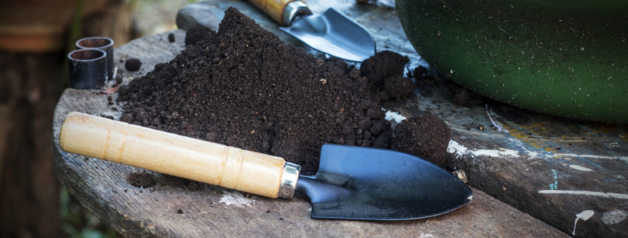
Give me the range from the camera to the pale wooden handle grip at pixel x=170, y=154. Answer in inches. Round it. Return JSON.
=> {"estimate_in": 14}
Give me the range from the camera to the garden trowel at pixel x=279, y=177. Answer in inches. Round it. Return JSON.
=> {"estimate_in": 14}
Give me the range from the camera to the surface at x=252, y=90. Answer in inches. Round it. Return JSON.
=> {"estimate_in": 17}
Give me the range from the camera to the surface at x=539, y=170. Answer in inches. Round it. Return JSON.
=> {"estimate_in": 16}
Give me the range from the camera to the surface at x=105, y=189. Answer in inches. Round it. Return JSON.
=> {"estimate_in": 15}
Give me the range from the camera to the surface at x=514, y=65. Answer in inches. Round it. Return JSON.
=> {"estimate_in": 17}
